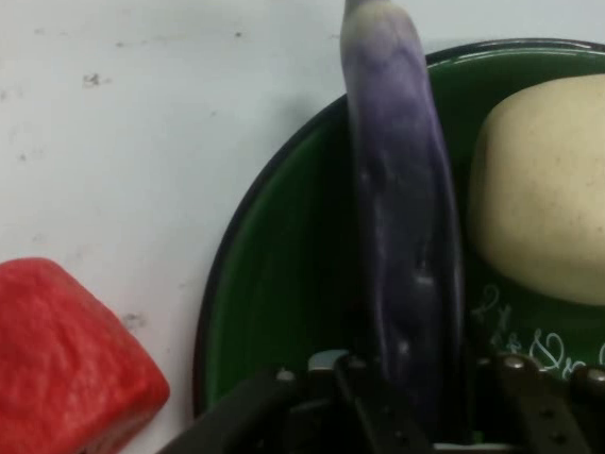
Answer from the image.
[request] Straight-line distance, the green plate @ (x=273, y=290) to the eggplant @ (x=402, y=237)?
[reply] Approx. 2.6 inches
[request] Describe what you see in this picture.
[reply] A dark gripper at the bottom edge is at the lower end of a long purple eggplant, over a round green dish with a dark rim. A pale, rounded object that looks like a potato sits in the dish on the right. A red, block-like object lies on the scuffed white surface to the left.
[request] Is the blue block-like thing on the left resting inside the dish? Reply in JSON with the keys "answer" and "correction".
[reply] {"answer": "no", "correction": "The block-like thing on the left is red, not blue, and it is on the white surface outside the dish."}
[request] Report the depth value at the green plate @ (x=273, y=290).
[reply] Approx. 8.3 inches
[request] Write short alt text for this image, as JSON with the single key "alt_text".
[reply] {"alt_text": "Close-up of a robot gripper at a purple eggplant over a green dish, with a pale rounded object in the dish and a red object on the white surface beside it."}
